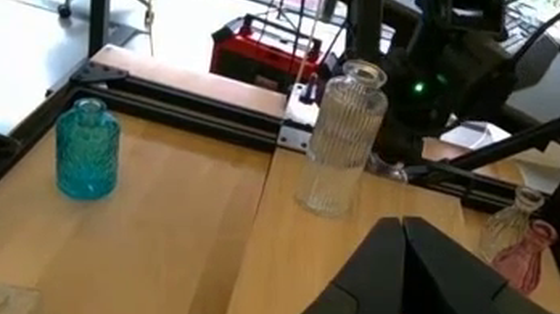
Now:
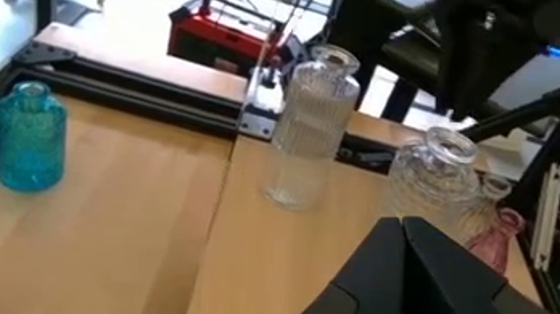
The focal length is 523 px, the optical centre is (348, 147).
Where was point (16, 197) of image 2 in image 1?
[75, 204]
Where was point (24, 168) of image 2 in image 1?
[82, 178]
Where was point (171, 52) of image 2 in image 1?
[213, 70]
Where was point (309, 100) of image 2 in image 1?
[340, 112]
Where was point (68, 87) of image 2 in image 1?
[121, 104]
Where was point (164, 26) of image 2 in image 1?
[207, 46]
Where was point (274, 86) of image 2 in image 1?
[312, 101]
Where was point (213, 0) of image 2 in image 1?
[254, 20]
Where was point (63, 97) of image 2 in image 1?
[117, 113]
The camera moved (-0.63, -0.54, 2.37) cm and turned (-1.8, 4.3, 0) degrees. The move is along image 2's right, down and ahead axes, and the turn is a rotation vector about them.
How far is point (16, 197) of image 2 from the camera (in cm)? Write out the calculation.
In image 1: (75, 204)
Lens distortion: small
Without the rotation = (75, 204) rotated by (1.8, -4.3, 0) degrees = (24, 190)
Shift in x = 24 - 16 = 8 px, too small to triangulate
Estimated depth ≈ 52.5 cm
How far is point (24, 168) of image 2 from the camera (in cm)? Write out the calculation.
In image 1: (82, 178)
Lens distortion: small
Without the rotation = (82, 178) rotated by (1.8, -4.3, 0) degrees = (31, 162)
Shift in x = 31 - 24 = 7 px, too small to triangulate
Estimated depth ≈ 52.4 cm
